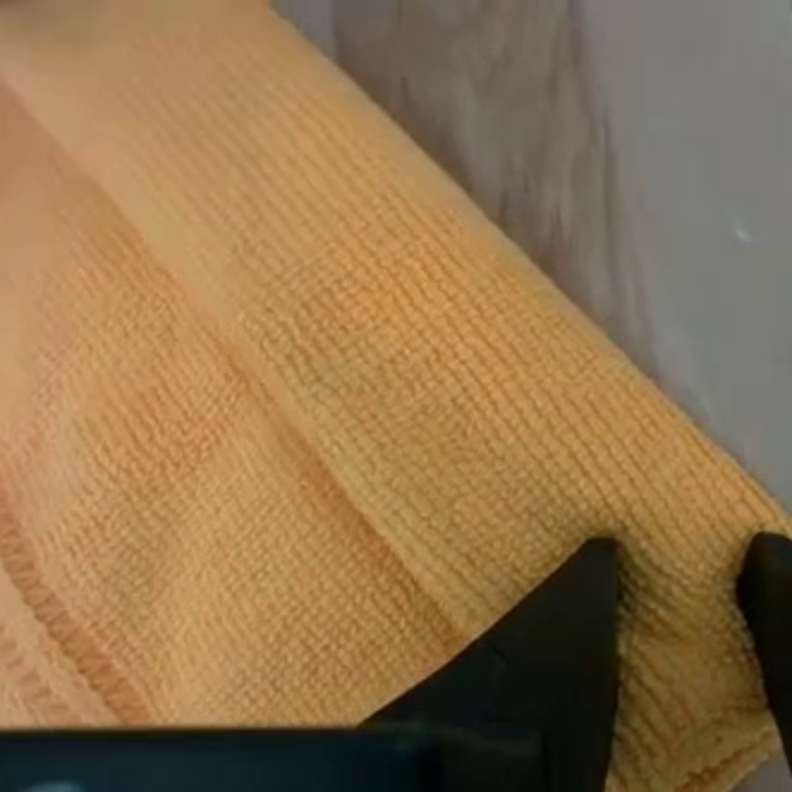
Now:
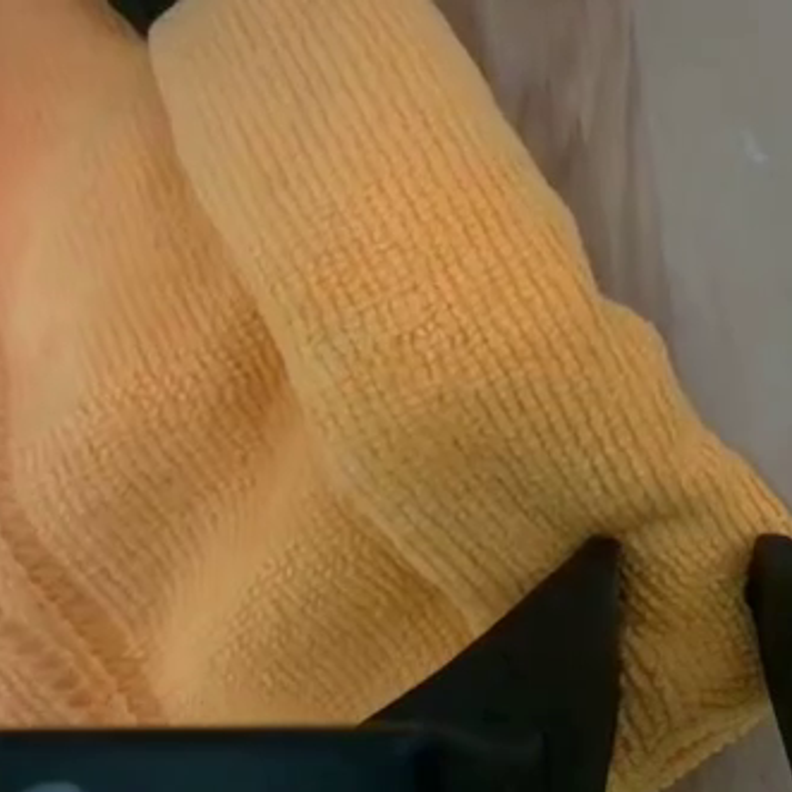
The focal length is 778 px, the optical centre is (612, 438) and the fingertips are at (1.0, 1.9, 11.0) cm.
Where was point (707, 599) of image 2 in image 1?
[715, 609]
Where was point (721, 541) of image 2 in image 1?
[721, 547]
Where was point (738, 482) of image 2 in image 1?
[732, 483]
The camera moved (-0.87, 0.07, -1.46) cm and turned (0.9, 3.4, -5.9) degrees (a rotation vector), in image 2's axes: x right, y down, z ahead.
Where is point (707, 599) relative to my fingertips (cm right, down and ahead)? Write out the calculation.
Match in image 1: (715, 609)
Lens distortion: small
Without the rotation = (715, 609) rotated by (-0.9, -3.4, 5.9) degrees = (650, 628)
Disparity in x = 650 - 707 = -57 px
Pixels from centre = 650 - 612 = 38 px
Depth = (focal length * move right - pixels from centre * move ahead) / disparity = (778 * (-0.87) - 38 * (-1.46)) / (-57) = (-676.86 - (-55.48)) / (-57) = -621.38 / (-57) = 10.9 cm
Right of the camera = (x - centre x) * depth / focal length = (707 - 612) * 10.9 / 778 = 1.3 cm
Down from the camera = (y - centre y) * depth / focal length = (599 - 438) * 10.9 / 778 = 2.3 cm
Offset = (right, down, depth) - fingertips = (1.3, 2.3, 10.9) - (1.0, 1.9, 11.0) = (0.3, 0.4, -0.1) cm
Between the fingers? yes
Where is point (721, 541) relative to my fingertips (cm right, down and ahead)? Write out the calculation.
Match in image 1: (721, 547)
Lens distortion: small
Without the rotation = (721, 547) rotated by (-0.9, -3.4, 5.9) degrees = (662, 567)
Disparity in x = 662 - 721 = -59 px
Pixels from centre = 662 - 612 = 50 px
Depth = (focal length * move right - pixels from centre * move ahead) / disparity = (778 * (-0.87) - 50 * (-1.46)) / (-59) = (-676.86 - (-73)) / (-59) = -603.86 / (-59) = 10.2 cm
Right of the camera = (x - centre x) * depth / focal length = (721 - 612) * 10.2 / 778 = 1.4 cm
Down from the camera = (y - centre y) * depth / focal length = (541 - 438) * 10.2 / 778 = 1.4 cm
Offset = (right, down, depth) - fingertips = (1.4, 1.4, 10.2) - (1.0, 1.9, 11.0) = (0.4, -0.5, -0.8) cm
Between the fingers? yes
